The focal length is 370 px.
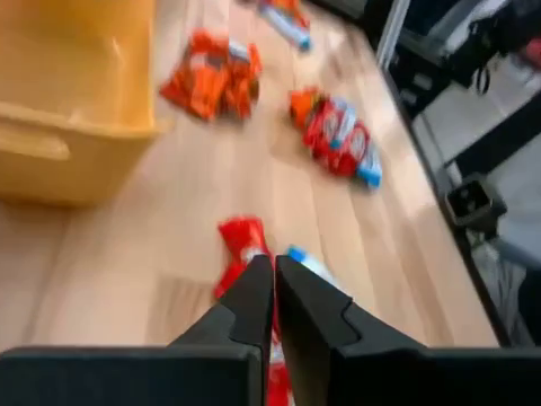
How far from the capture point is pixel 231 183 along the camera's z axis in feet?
0.950

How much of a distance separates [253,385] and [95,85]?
28.9cm

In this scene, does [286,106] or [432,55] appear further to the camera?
[432,55]

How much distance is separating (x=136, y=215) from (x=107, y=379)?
0.679 ft

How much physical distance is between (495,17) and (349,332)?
0.854 metres

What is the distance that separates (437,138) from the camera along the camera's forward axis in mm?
3006

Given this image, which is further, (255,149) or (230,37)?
(230,37)

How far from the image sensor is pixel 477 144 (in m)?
2.613

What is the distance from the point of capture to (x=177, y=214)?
24.6 centimetres

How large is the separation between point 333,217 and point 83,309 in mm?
218

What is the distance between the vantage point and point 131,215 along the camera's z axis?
8.92 inches

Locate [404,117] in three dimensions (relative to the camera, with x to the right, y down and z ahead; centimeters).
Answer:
(19.4, -12.4, 55.2)

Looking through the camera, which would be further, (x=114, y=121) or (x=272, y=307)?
(x=114, y=121)

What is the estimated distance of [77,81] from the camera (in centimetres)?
26.2

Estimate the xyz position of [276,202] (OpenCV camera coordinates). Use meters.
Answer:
(0.004, 0.000, 0.305)

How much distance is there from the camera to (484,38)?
2.422 feet

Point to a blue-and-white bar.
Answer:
(311,265)

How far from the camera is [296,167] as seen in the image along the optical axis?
0.346 meters

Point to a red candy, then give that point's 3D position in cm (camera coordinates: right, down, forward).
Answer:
(244, 244), at (-1.8, 2.8, 24.6)
